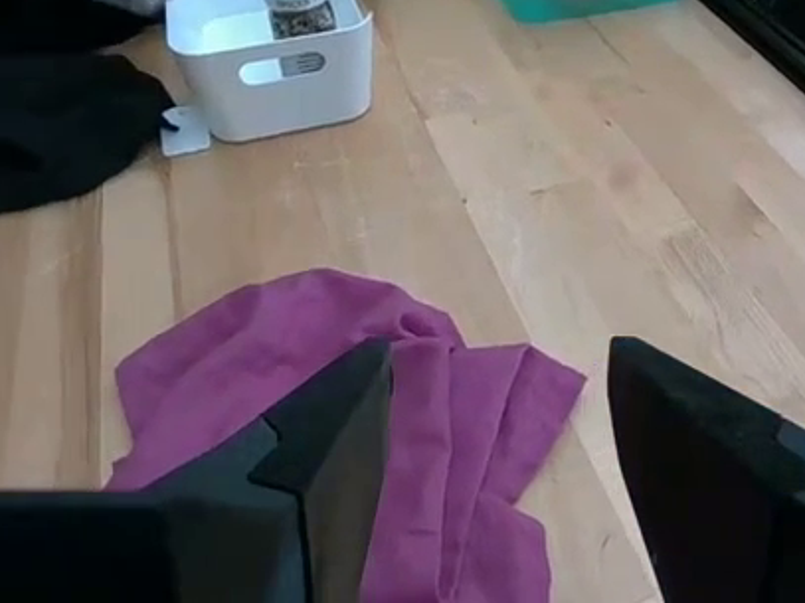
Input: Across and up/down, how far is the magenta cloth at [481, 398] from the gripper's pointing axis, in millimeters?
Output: Right 9 millimeters, down 121 millimeters.
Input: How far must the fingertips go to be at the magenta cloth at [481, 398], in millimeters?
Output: 210 millimeters.
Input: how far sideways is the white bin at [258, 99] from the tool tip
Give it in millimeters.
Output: Left 141 millimeters.
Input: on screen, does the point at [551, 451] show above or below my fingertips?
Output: Below.
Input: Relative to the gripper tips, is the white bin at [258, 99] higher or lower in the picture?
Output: Higher.
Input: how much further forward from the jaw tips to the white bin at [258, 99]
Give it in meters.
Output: 0.364 meters.
